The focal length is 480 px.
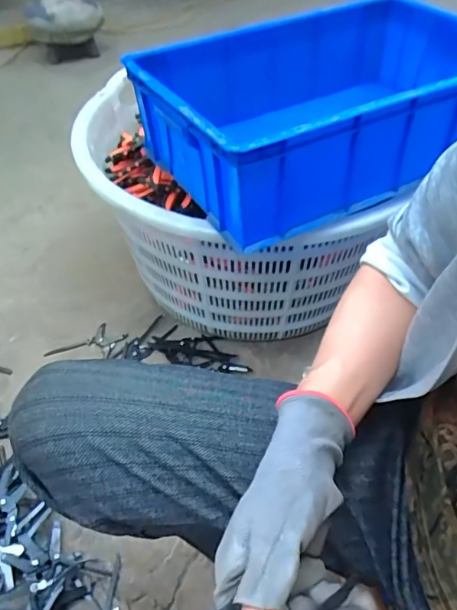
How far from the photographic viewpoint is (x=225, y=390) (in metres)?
0.401

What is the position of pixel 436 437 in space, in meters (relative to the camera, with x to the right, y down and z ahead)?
(0.142, 0.091, 0.323)

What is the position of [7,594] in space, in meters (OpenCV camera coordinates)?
(-0.273, 0.357, 0.597)

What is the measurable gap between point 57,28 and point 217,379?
1500 mm

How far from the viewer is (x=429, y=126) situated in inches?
24.20

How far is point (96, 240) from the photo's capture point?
1.121 m

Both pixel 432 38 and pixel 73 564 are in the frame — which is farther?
pixel 432 38

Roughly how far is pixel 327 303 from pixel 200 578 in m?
0.474

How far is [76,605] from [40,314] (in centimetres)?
54.5

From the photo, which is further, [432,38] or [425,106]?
[432,38]

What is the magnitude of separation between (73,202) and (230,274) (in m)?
0.615

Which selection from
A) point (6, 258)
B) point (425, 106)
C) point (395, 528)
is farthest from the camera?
point (6, 258)

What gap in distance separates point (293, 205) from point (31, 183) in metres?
0.943

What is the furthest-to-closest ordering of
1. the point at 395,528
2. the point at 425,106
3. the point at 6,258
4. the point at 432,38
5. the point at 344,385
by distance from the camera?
the point at 6,258 > the point at 432,38 > the point at 425,106 > the point at 395,528 > the point at 344,385

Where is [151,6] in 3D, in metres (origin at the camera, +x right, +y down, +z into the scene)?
(-0.271, -1.051, 1.744)

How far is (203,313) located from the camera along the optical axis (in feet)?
2.835

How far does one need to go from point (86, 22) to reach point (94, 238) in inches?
30.46

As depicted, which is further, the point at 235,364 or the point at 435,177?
the point at 235,364

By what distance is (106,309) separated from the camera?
3.174 ft

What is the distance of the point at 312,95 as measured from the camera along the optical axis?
0.845 m

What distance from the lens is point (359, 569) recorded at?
1.269 feet

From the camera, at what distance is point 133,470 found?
14.14 inches

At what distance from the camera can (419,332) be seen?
34.3cm
